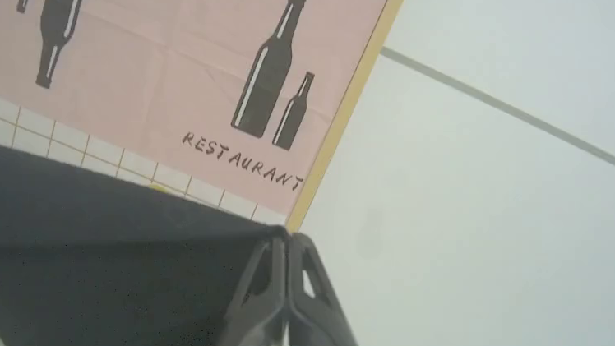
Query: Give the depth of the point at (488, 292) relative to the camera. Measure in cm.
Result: 72.5 cm
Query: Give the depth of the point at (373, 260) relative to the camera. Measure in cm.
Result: 70.6 cm
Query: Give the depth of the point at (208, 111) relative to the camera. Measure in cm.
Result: 49.5 cm
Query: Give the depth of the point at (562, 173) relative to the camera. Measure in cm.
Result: 68.4 cm
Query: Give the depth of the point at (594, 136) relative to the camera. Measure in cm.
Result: 66.7 cm
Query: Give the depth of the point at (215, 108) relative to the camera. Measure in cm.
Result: 49.4 cm
